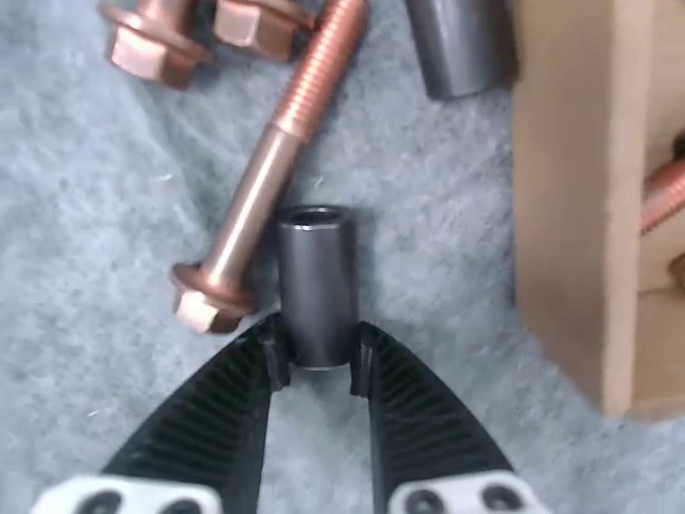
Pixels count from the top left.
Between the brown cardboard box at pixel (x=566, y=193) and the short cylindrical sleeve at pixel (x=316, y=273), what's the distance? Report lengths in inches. 2.1 inches
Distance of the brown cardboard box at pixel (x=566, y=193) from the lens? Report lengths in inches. 3.5 inches
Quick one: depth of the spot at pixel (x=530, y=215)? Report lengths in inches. 4.2 inches
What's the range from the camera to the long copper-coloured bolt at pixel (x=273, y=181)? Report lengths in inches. 4.1 inches
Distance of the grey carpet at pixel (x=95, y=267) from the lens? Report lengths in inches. 4.4 inches
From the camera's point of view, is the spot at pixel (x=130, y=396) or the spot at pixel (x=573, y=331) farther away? the spot at pixel (x=130, y=396)
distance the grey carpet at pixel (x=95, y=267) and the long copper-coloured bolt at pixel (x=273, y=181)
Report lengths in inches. 1.9 inches
